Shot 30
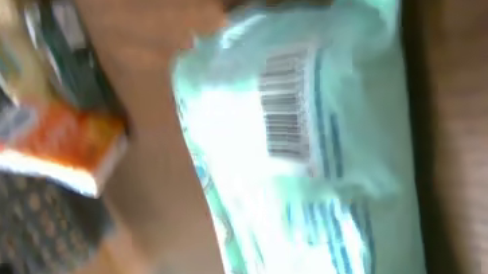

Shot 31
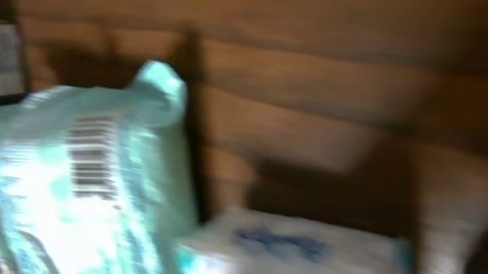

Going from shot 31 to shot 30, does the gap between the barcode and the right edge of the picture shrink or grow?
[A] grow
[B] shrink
B
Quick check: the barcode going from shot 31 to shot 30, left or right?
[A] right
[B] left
A
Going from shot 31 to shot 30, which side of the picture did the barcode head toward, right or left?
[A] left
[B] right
B
